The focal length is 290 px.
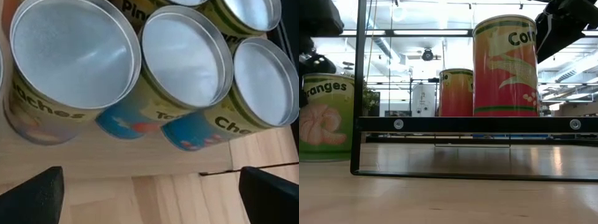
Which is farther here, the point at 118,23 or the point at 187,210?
the point at 187,210

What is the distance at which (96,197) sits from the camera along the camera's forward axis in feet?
0.89

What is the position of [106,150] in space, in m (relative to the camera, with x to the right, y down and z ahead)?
(-0.037, 0.033, 0.242)

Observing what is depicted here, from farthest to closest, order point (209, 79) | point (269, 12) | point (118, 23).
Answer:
point (269, 12) > point (209, 79) > point (118, 23)

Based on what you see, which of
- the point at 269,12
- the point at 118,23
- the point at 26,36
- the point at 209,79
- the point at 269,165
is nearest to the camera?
the point at 26,36

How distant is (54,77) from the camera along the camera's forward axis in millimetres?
136

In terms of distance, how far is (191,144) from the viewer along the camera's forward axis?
26.5cm

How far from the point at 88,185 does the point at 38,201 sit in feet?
0.66

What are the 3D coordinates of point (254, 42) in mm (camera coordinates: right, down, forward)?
(77, -51, 219)

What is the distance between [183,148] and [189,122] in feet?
0.15

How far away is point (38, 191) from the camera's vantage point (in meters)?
0.08

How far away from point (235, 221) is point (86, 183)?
19.5cm

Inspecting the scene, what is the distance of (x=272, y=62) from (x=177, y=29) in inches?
3.30

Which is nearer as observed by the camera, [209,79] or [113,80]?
[113,80]

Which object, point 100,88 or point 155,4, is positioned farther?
point 155,4

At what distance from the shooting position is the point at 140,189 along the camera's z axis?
0.30 metres

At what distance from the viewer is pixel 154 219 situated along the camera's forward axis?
296mm

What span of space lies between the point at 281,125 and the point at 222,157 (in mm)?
108

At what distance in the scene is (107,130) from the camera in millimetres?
241

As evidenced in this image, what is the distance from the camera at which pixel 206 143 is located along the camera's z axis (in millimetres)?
255

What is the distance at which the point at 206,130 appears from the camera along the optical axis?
0.766 ft

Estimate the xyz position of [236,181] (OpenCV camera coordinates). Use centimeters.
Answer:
(11.2, 9.0, 37.1)

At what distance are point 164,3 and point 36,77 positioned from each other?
0.10 metres
